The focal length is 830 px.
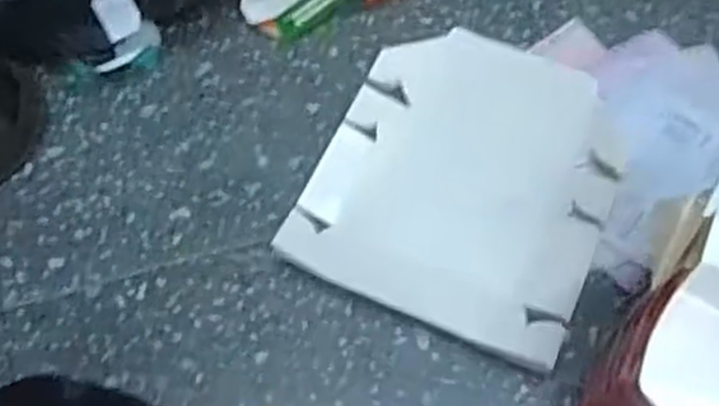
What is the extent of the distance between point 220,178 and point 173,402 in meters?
0.245

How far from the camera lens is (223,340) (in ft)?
2.664

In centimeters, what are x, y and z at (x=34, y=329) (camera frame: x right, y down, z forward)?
(-31.8, 12.3, 82.0)

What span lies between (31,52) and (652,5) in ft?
2.394

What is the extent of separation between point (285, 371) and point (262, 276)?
101 millimetres

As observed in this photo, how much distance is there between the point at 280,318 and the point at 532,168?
0.312 meters

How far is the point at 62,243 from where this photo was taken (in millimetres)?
859

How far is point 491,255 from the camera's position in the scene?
33.29 inches

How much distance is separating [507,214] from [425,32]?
26.3cm

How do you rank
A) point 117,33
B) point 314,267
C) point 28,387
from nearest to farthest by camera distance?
point 28,387, point 314,267, point 117,33

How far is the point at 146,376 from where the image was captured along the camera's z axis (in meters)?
0.796

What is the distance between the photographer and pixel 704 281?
2.069ft

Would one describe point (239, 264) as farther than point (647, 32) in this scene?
No

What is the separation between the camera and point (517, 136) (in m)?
0.912

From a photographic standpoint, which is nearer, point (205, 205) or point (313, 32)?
point (205, 205)

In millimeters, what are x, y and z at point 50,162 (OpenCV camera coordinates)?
(-336, -44, 910)

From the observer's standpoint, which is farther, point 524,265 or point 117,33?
point 117,33

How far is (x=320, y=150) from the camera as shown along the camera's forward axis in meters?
0.921

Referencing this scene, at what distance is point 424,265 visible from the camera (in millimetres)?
844

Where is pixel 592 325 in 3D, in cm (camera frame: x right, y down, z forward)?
(22.9, 12.0, 81.8)

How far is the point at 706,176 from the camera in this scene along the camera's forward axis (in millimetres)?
880

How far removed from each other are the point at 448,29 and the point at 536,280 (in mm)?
336

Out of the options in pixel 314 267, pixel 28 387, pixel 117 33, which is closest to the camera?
pixel 28 387
